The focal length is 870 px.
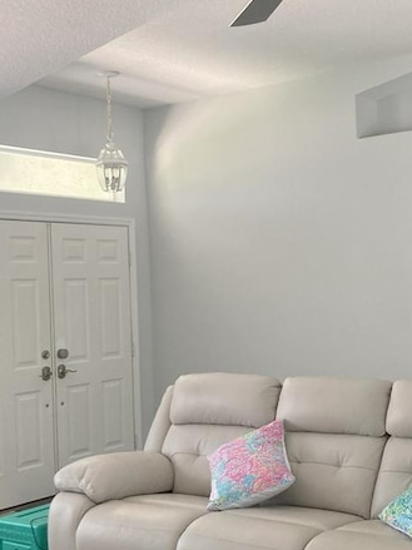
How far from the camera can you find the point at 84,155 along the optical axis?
21.1 feet

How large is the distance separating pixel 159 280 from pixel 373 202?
1.98m

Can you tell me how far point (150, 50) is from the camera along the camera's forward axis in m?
5.38

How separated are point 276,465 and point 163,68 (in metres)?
3.03

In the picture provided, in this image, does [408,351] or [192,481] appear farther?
[408,351]

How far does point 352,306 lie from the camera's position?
5.74 m

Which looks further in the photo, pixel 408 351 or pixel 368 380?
pixel 408 351

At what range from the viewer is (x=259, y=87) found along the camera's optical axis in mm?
6255

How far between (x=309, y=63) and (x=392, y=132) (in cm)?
71

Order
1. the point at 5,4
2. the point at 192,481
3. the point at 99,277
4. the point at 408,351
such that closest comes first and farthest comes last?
the point at 5,4
the point at 192,481
the point at 408,351
the point at 99,277

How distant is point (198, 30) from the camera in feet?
16.4

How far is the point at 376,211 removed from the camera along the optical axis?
18.4ft

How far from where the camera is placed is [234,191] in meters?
6.40

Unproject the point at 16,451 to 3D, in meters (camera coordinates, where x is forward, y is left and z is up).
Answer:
(5.85, 1.24, -1.16)

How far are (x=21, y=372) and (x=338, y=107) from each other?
2.75 metres

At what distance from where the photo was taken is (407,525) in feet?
10.2

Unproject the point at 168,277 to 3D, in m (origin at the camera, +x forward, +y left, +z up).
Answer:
(6.83, 0.29, -0.02)

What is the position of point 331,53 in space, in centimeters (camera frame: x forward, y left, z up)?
(541, -78, 138)

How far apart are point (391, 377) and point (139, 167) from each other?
2681mm

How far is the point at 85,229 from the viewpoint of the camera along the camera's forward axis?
6402 mm

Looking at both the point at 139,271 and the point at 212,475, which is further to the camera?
the point at 139,271

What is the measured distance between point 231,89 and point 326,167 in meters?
1.01

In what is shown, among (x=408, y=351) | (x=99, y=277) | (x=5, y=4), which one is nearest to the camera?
(x=5, y=4)
